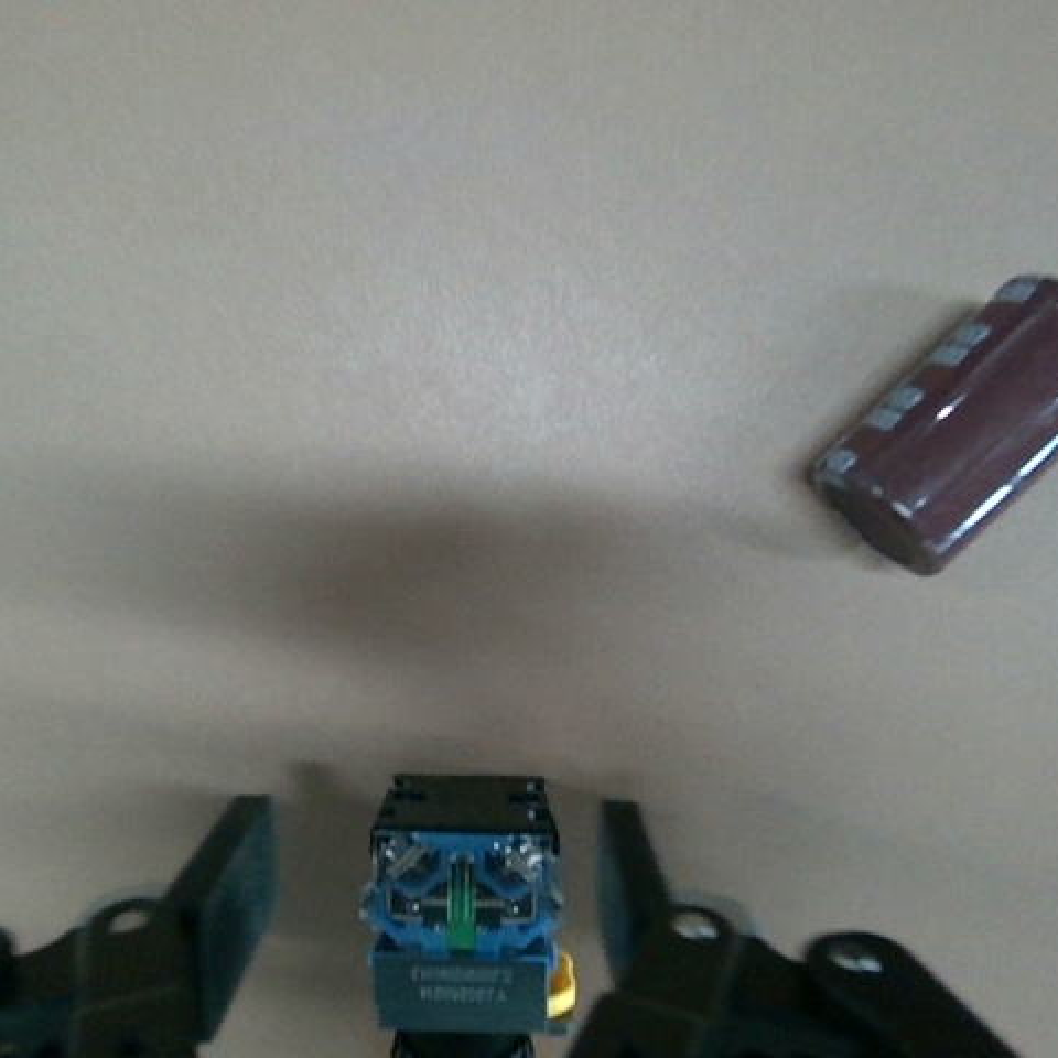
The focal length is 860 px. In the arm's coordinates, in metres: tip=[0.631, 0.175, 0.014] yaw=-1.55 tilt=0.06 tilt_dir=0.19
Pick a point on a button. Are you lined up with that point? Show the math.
Button: at (457, 913)
Where the gripper would land: (440, 842)
Offset right in the image ≈ 0.004 m
Offset up in the image ≈ -0.009 m
Image right, in the arm's axes = (cos(yaw), sin(yaw)) = (cos(-1.55), sin(-1.55)) = (0.021, -1.000)
Image up, in the arm's axes = (-sin(yaw), cos(yaw)) = (1.000, 0.021)
Move = offset right * image right + offset up * image up = 0.004 * (0.021, -1.000) + (-0.009) * (1.000, 0.021) = (-0.009, -0.004) m
New position = tip + move = (0.631, 0.175) + (-0.009, -0.004) = (0.622, 0.171) m
Distance to move = sqrt((-0.009)^2 + (-0.004)^2) = 0.010 m
Lined up (within 0.02 m)? 0.010 < 0.02, so yes
